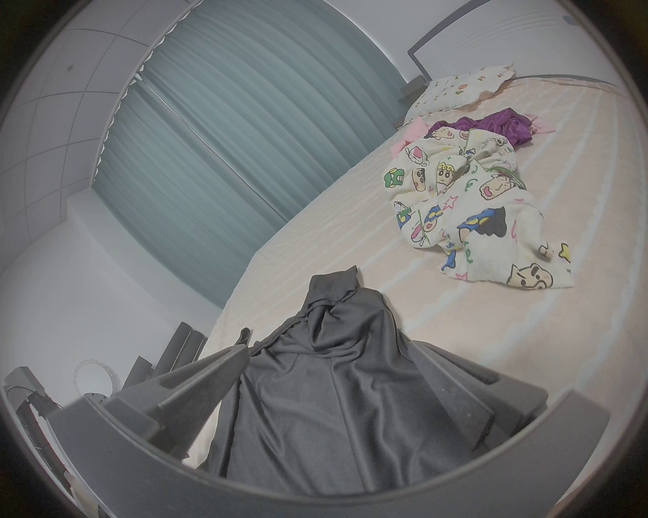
[INFO] camera range gap pixel <215, 266> over pixel <420, 217>: 164.6 cm
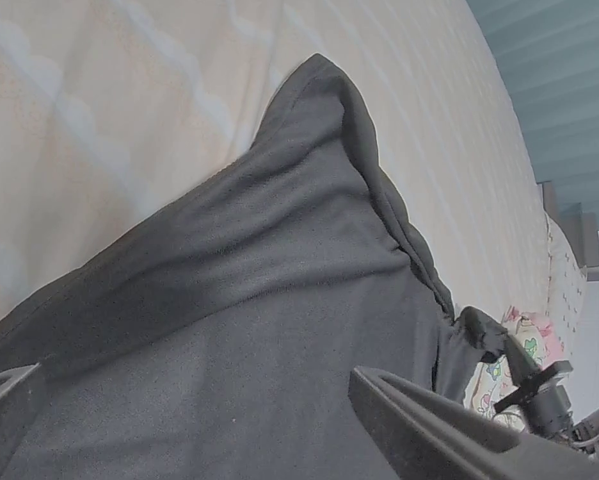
[INFO] camera range gap pixel <425, 256> over pixel <289, 451>: 14.8 cm
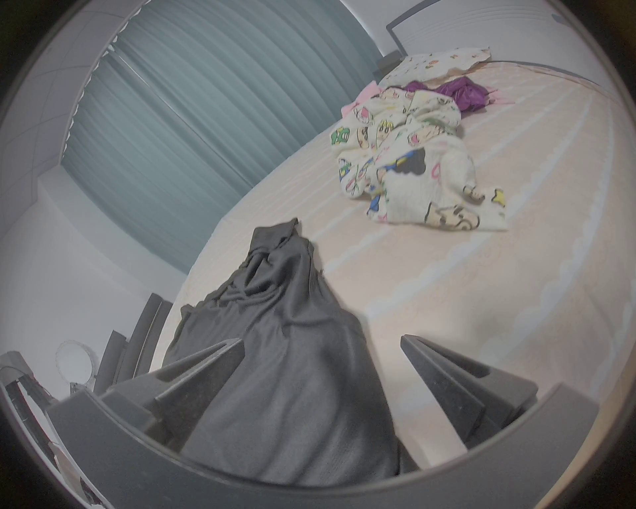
[INFO] camera range gap pixel <364, 255> over pixel <380, 272>: 2.4 cm
